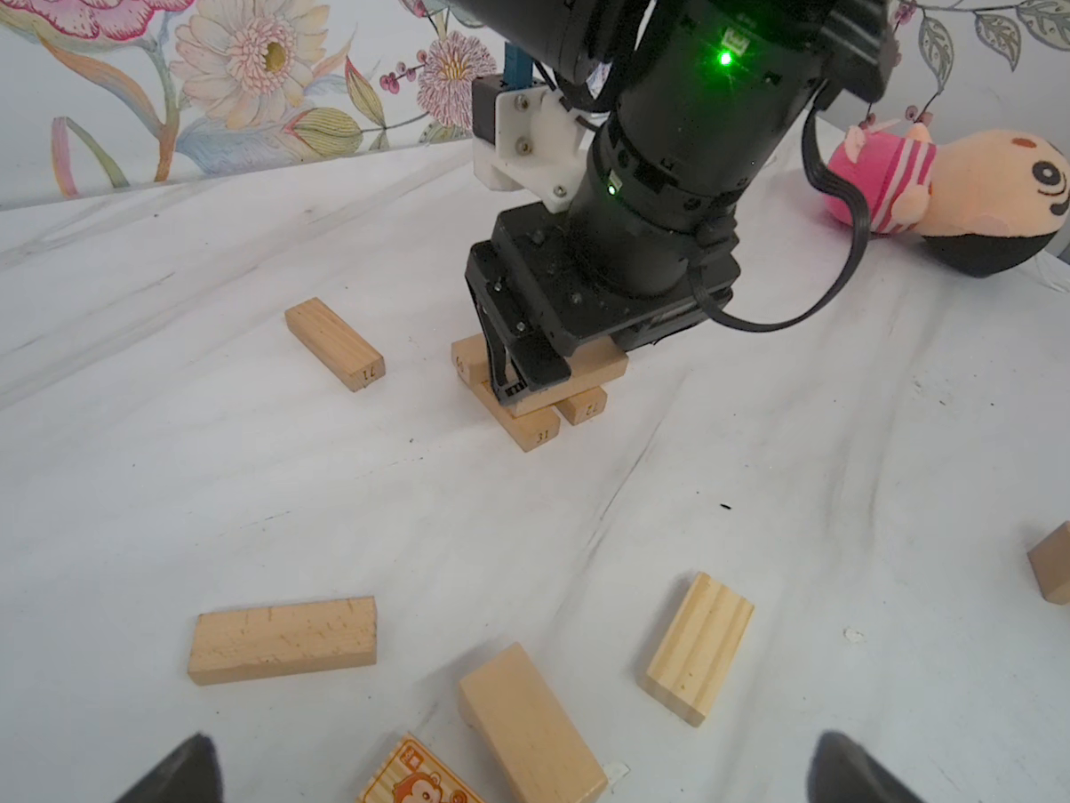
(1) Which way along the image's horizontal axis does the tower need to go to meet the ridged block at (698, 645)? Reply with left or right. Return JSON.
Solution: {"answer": "right"}
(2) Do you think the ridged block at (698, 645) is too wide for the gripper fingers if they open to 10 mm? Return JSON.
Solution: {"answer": true}
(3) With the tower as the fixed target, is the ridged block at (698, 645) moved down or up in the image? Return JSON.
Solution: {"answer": "up"}
